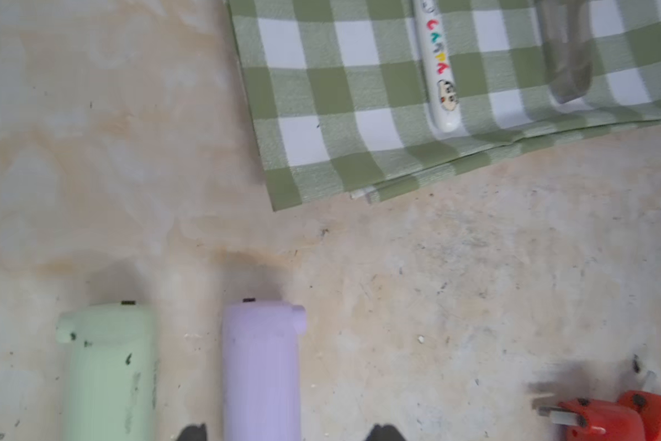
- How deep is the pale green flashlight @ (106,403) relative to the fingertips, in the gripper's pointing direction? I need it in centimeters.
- 4.1 cm.
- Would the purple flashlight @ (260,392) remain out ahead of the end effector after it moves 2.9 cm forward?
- Yep.
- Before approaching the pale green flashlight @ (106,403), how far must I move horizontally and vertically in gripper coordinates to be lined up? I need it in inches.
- Left 2.7 in, down 1.5 in.
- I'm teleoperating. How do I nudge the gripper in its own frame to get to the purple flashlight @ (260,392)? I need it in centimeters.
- Left 0.8 cm, down 4.7 cm, forward 5.3 cm.
